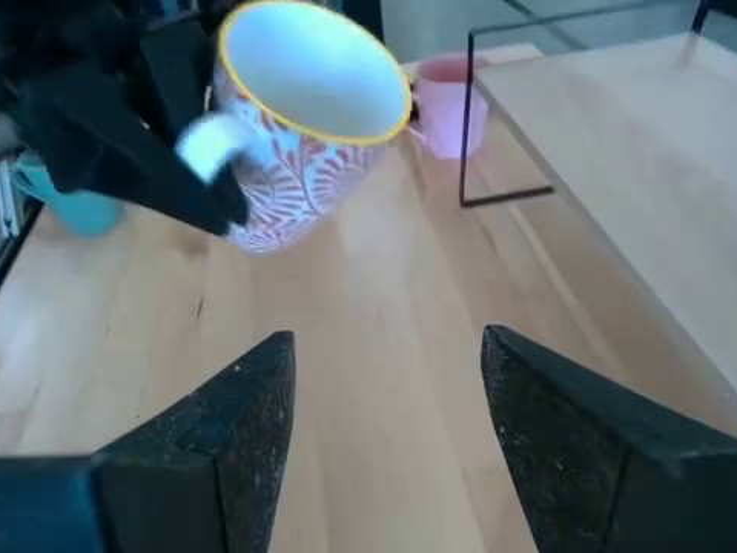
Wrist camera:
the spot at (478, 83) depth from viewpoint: 437 millimeters
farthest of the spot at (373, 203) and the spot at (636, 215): The spot at (373, 203)
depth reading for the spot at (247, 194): 187 millimeters
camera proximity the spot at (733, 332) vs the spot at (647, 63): The spot at (733, 332)
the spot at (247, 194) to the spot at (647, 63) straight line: 382 millimeters
